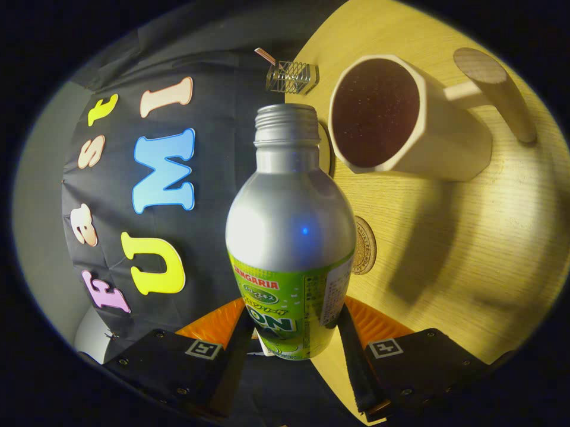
Along the camera's viewing axis, the silver bottle at [291, 231] is 7 centimeters out.
For the round brown coaster at [364, 245] versus the point at [168, 116], the deeper object is the point at [168, 116].
Of the point at [323, 267] and the point at [332, 114], nearest the camera position is the point at [323, 267].
The direct distance between the silver bottle at [291, 231] and the round brown coaster at [364, 245] works out to 20 centimeters.
The point at [296, 284] has a depth from the camera of 7 centimeters.
Between the point at [201, 242] and the point at [331, 193], the one that comes first in depth is the point at [331, 193].
The range from the camera to the point at [452, 196] is 11 centimeters.
